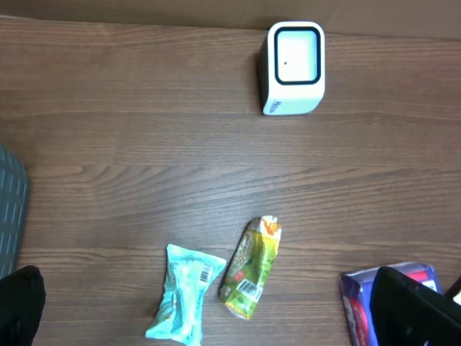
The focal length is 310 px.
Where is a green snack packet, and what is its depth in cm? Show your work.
Location: (251, 265)
Opposite edges: (233, 312), (269, 216)
Size in the image = √((269 - 233)² + (312 - 216)²) = 103 px
Physical size ≈ 13.5 cm
Depth = focal length × physical size / size in the image = 310 × 13.5 / 103 = 40.6 cm
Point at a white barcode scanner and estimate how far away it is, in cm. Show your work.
Location: (291, 61)
Opposite edges: (291, 21), (291, 114)
Size in the image = 114 - 21 = 93 px
Physical size ≈ 14.0 cm
Depth = focal length × physical size / size in the image = 310 × 14.0 / 93 = 46.7 cm
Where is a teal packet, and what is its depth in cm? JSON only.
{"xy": [195, 267], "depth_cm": 43.2}
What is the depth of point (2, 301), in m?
0.074
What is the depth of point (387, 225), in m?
0.502
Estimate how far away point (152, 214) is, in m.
0.471
